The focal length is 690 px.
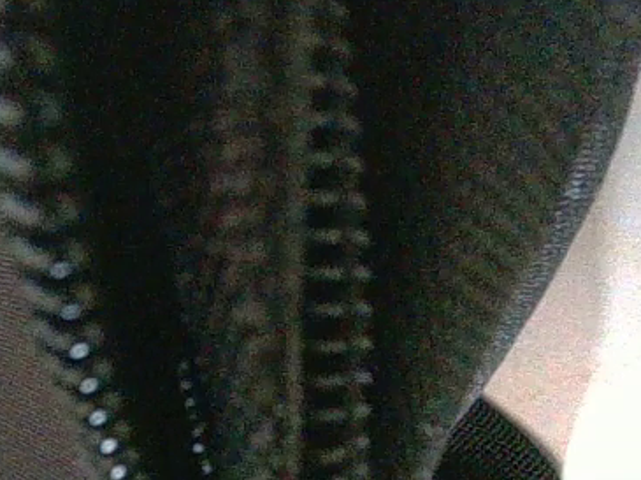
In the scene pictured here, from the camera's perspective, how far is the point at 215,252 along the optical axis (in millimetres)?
55

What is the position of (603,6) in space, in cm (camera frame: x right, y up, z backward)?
(3.2, 2.7, -8.3)

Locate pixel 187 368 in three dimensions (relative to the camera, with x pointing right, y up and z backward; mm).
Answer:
(-12, -11, -59)

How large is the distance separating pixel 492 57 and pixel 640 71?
0.029 meters

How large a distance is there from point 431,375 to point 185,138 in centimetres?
3.3

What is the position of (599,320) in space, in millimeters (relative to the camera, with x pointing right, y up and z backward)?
(44, -13, -116)

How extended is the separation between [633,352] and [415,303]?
6.2 centimetres

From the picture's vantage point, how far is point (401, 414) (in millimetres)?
67

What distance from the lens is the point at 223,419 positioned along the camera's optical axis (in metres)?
0.058

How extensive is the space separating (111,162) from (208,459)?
0.027 m

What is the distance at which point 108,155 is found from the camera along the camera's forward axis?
0.052 m

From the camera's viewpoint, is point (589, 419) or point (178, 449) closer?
point (178, 449)

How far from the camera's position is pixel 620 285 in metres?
0.112

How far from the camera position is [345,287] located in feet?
0.195

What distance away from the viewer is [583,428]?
12.7 cm

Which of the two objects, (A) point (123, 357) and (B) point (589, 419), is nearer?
(A) point (123, 357)

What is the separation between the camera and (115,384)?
5.4 cm

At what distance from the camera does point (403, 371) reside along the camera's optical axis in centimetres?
6.8
